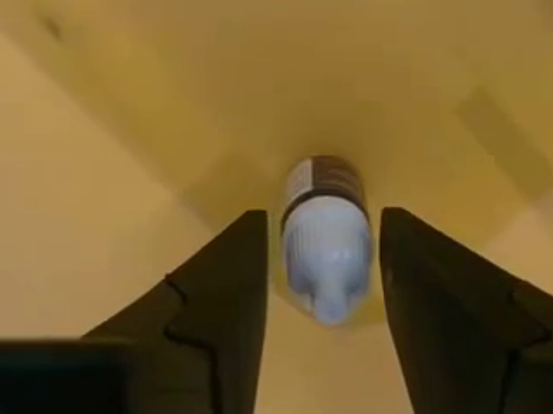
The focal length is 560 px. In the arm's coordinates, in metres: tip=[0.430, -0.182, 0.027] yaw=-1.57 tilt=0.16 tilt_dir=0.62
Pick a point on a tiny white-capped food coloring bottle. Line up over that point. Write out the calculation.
Tiny white-capped food coloring bottle: pixel (325, 238)
Where the gripper would land: (329, 237)
Gap right in the picture ≈ 0.000 m
Gap up in the picture ≈ 0.003 m
Picture right, in the arm's axes = (cos(yaw), sin(yaw)) = (cos(-1.57), sin(-1.57)) = (0.001, -1.000)
Picture up, in the arm's axes = (-sin(yaw), cos(yaw)) = (1.000, 0.001)
Move = gap right × picture right + gap up × picture up = 0.000 × (0.001, -1.000) + 0.003 × (1.000, 0.001) = (0.003, 0.000) m
New position = tip + move = (0.430, -0.182) + (0.003, 0.000) = (0.433, -0.182) m
Length of the move = √(0.003² + 0.000²) = 0.003 m
Lined up before the move (within 0.02 m)? 0.003 < 0.02, so yes
